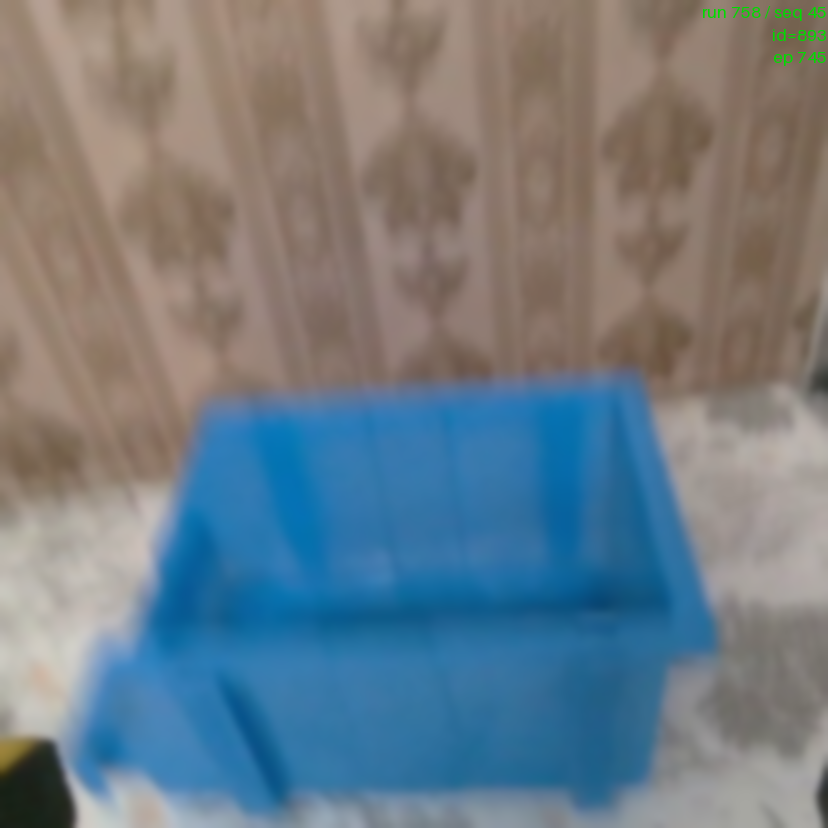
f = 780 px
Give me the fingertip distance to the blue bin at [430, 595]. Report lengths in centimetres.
31.8 centimetres
